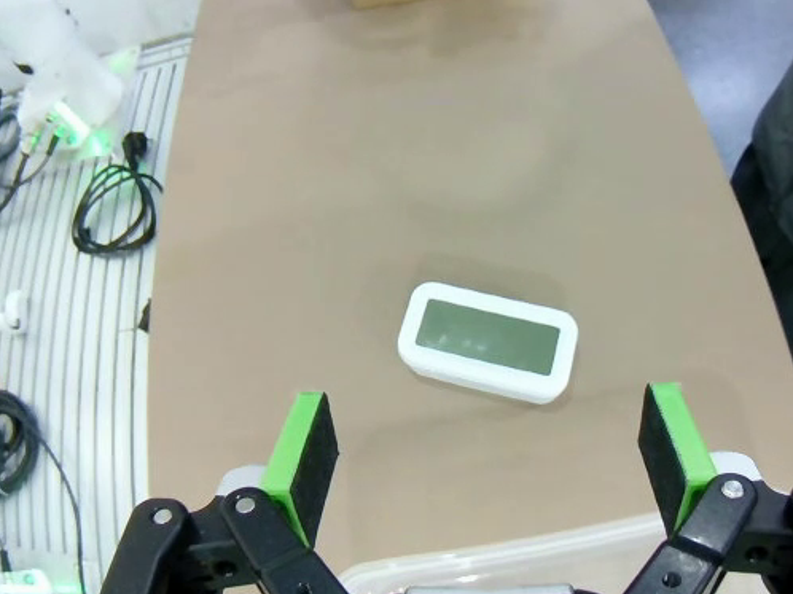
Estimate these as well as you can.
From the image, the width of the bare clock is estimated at 75mm.
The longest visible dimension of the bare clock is 136mm.
